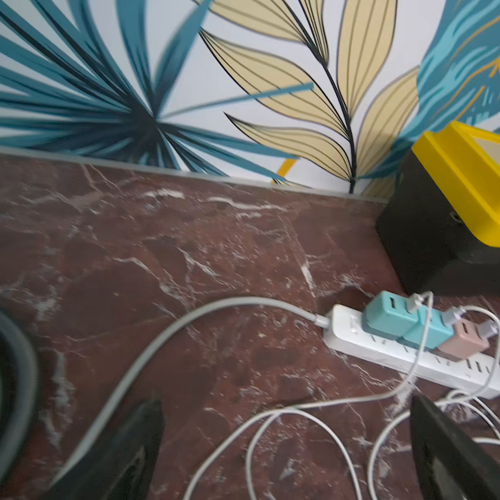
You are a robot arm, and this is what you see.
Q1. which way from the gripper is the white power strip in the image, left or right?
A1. Right

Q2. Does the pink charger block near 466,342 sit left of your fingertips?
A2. No

